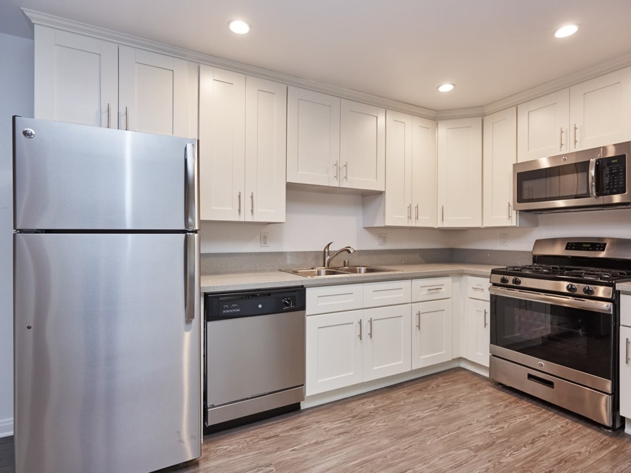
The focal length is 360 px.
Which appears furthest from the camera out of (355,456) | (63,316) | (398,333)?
(398,333)

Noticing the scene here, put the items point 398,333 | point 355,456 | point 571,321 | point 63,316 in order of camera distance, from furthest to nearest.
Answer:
point 398,333 → point 571,321 → point 355,456 → point 63,316

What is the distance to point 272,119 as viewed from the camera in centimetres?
262

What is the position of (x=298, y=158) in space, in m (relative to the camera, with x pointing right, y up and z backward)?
(-0.13, 0.59, -2.72)

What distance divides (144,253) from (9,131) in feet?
4.46

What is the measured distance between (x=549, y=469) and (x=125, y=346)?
2175mm

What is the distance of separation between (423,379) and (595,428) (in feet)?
3.78

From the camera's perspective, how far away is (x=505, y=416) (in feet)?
7.72

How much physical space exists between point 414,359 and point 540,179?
1.74 metres

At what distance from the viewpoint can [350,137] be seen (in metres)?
2.96

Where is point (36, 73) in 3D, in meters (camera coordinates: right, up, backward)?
(-1.48, 0.87, -1.94)

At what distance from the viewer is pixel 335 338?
255cm

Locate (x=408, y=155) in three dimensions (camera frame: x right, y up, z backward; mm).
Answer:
(856, 746, -3291)

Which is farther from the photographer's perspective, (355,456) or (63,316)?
(355,456)

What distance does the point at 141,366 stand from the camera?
5.64 ft

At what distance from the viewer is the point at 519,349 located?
266 cm

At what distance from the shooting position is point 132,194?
170 cm

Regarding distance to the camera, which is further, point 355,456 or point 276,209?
point 276,209

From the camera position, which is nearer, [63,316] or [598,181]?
[63,316]

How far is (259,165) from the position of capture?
2.58 metres

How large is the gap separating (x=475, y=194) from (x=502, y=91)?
888mm

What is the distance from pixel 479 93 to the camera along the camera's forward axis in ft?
9.90

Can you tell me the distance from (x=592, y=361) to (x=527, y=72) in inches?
79.6
